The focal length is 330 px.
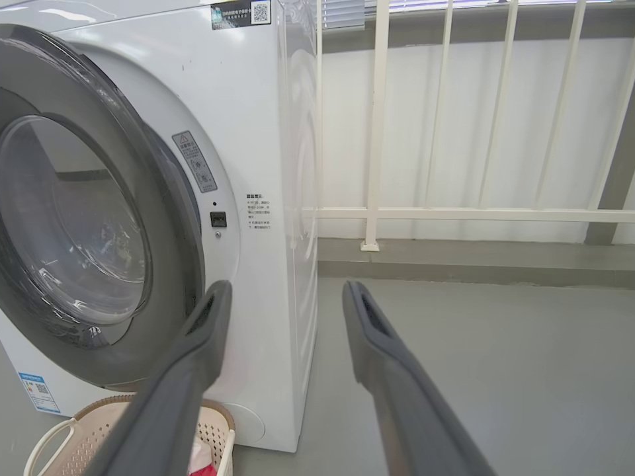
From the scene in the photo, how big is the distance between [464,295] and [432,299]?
12.0 centimetres

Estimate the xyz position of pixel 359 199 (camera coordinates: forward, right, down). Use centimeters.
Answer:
(142.0, 17.0, -15.9)

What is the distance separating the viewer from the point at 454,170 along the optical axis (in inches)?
53.88

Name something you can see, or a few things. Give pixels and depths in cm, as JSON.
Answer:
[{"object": "white railing", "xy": [449, 215], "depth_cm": 135.7}]

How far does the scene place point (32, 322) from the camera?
1.582ft

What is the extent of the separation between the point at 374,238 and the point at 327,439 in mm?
877

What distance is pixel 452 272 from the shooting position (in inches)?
50.29

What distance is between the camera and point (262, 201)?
41.4 cm

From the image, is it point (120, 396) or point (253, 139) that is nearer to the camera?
point (253, 139)

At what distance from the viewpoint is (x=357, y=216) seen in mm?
1378

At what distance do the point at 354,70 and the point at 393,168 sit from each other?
396 millimetres

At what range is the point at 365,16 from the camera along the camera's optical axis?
1.195m

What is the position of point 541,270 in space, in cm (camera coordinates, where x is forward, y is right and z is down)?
(124.1, 79.4, 12.0)

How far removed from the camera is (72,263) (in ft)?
1.711

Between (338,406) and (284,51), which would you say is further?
(338,406)

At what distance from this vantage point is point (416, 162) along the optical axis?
1.370 metres

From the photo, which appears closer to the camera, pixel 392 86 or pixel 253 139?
pixel 253 139

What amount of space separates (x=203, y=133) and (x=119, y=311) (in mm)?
320
